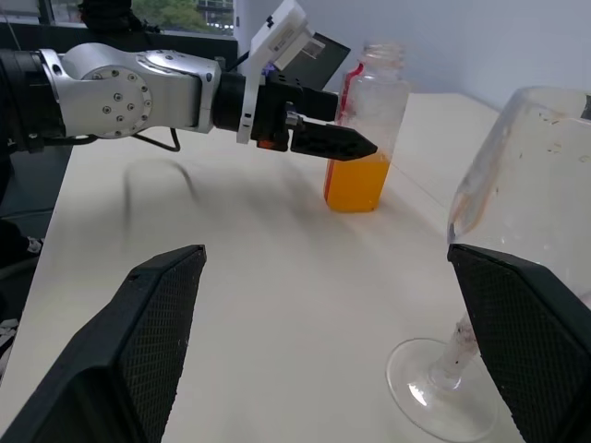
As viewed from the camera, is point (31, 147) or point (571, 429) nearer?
point (571, 429)

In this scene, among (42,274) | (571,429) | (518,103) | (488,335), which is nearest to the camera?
(571,429)

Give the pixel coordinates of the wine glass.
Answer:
(517, 240)

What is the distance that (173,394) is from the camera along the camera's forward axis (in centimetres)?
7.6

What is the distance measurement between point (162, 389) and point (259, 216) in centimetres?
28.3

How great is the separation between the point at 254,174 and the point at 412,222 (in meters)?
0.181

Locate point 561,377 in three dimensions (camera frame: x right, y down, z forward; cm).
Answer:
(4.6, 2.6, 6.1)

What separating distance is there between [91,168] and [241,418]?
32.1cm

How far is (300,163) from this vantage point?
0.452 m

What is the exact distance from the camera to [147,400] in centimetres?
6.4

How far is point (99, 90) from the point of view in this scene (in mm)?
271

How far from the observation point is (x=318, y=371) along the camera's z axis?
0.731ft

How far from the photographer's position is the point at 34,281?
260 mm

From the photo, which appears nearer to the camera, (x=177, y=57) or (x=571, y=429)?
(x=571, y=429)

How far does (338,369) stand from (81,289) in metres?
0.188

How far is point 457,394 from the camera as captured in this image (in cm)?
22.0

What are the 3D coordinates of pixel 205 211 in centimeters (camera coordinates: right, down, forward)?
(-8.2, -1.0, 34.7)

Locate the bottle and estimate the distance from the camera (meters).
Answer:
(365,129), 0.337 meters

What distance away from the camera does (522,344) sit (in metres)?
0.072
